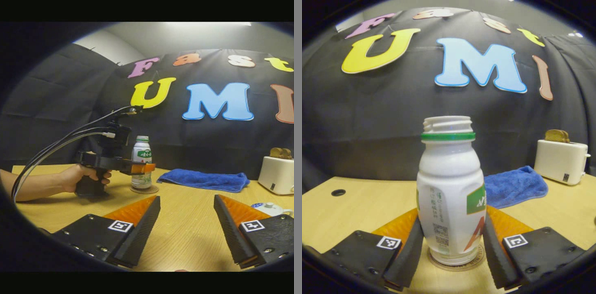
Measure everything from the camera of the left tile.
| closest to lens, the coaster seen at (x=147, y=189) or the wooden table seen at (x=187, y=236) | The wooden table |
| nearer item, the spot at (x=164, y=66) vs the blue towel seen at (x=203, y=180) | The blue towel seen at (x=203, y=180) |
| more remote of the white toaster seen at (x=283, y=175) and the spot at (x=80, y=149) | The spot at (x=80, y=149) |
| measured depth of the spot at (x=229, y=183) | 16 inches |
| range the white toaster seen at (x=283, y=175) to the blue towel seen at (x=203, y=180) | 12 inches |
| viewer distance to the spot at (x=239, y=106) | 20 inches |
